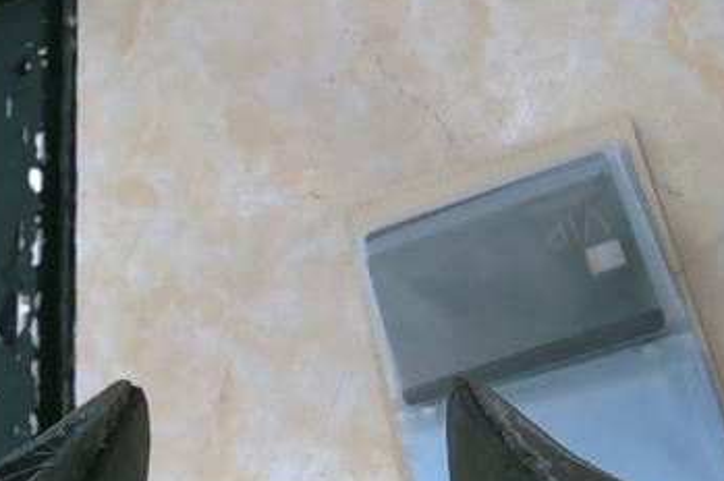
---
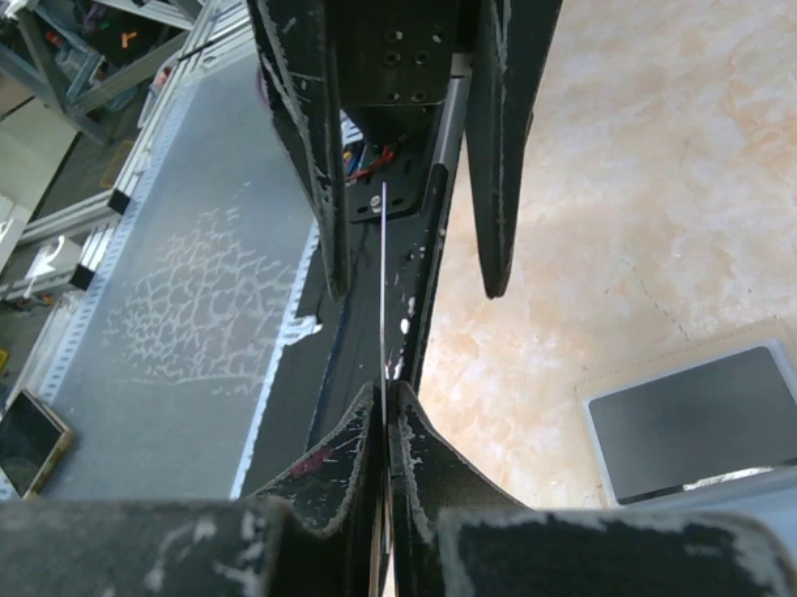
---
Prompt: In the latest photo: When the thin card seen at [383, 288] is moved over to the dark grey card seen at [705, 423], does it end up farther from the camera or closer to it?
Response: closer

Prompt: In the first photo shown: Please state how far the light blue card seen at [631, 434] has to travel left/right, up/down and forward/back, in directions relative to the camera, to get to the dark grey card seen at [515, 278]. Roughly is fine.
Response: 0.03 m to the left; 0.05 m up; 0.02 m forward

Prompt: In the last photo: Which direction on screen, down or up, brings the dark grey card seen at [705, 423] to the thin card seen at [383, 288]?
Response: up

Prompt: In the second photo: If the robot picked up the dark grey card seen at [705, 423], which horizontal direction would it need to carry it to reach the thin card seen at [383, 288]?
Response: left

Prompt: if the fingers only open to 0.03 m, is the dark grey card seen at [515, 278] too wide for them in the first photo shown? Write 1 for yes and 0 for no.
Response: 1

